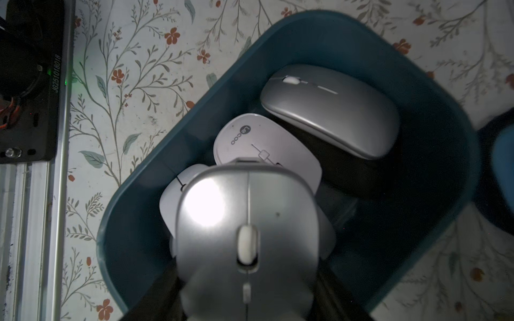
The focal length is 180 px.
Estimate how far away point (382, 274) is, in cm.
10.9
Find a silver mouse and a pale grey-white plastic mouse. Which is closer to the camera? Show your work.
Silver mouse: pixel (249, 236), depth ≈ 6.6 cm
Pale grey-white plastic mouse: pixel (320, 99), depth ≈ 13.7 cm
Compare the depths: 6.6 < 13.7
Closer to the camera: silver mouse
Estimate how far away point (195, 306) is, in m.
0.069
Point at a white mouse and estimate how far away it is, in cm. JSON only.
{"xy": [168, 203], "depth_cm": 15.4}
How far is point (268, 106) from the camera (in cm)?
15.1
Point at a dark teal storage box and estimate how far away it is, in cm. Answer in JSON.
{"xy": [395, 226], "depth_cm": 12.6}
